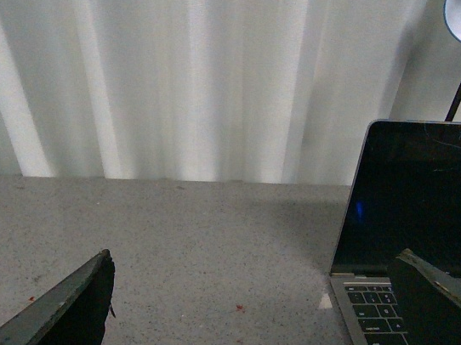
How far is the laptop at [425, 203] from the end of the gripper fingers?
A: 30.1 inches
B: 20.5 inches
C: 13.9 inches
C: 13.9 inches
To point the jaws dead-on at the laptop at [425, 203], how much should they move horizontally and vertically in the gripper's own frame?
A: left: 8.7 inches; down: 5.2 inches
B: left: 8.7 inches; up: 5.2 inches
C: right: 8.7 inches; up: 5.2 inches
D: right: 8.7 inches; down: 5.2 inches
D: right: 8.7 inches; down: 5.2 inches
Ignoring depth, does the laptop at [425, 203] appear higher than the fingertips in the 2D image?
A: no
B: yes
B: yes
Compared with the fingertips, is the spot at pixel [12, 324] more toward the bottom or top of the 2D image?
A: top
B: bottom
B: bottom
